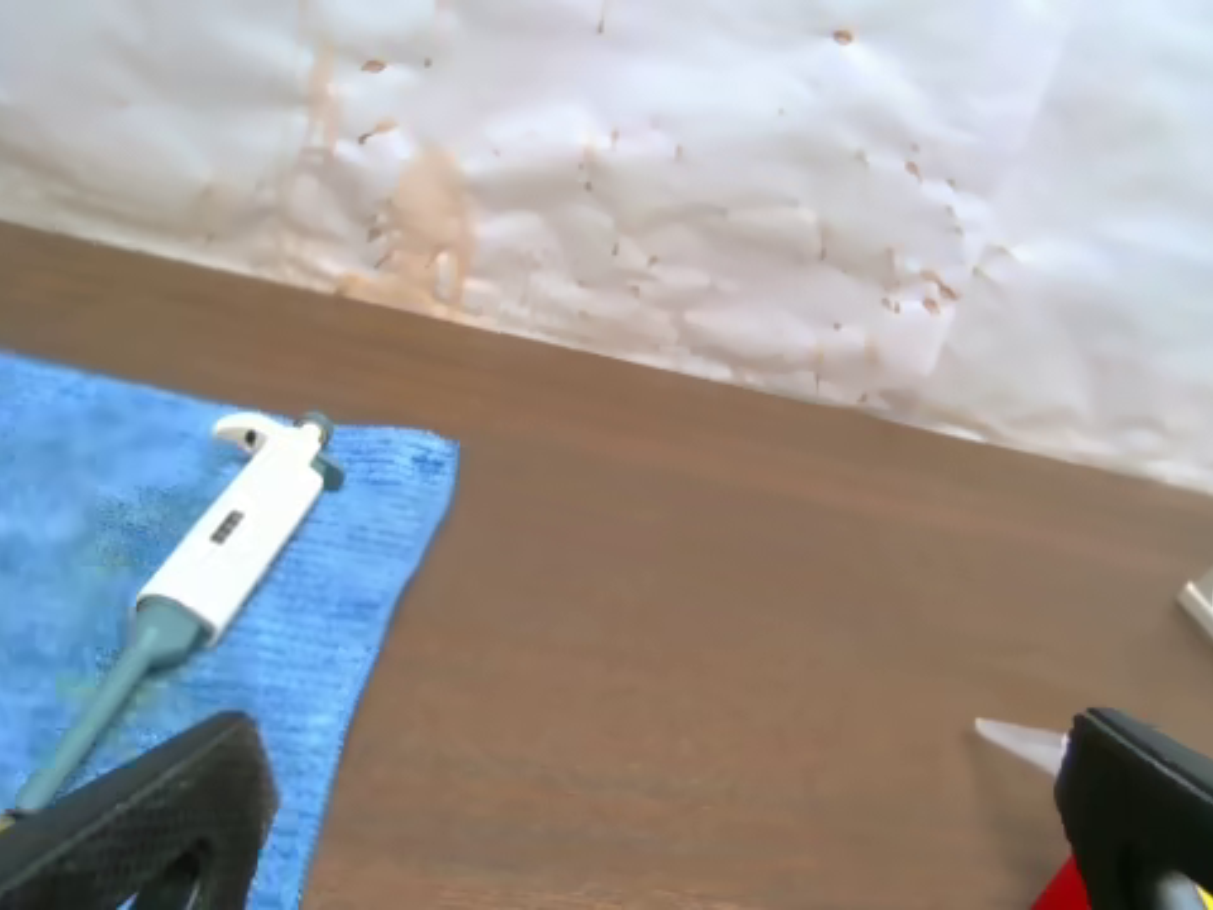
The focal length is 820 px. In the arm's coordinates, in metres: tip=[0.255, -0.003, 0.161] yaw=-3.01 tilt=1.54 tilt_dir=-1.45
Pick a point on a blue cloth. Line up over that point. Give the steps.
Blue cloth: at (41, 471)
Going straight down, the gripper lands: below the image
Offset right in the image ≈ -0.247 m
Offset up in the image ≈ 0.225 m
Image right, in the arm's axes = (cos(yaw), sin(yaw)) = (cos(-3.01), sin(-3.01)) = (-0.991, -0.131)
Image up, in the arm's axes = (-sin(yaw), cos(yaw)) = (0.131, -0.991)
Move = offset right × image right + offset up × image up = -0.247 × (-0.991, -0.131) + 0.225 × (0.131, -0.991) = (0.274, -0.191) m
Target = tip + move = (0.255, -0.003) + (0.274, -0.191) = (0.529, -0.194) m
Length of the move = √(0.274² + (-0.191)²) = 0.334 m
Lined up to begin with (within 0.02 m)? 0.334 ≥ 0.02, so no
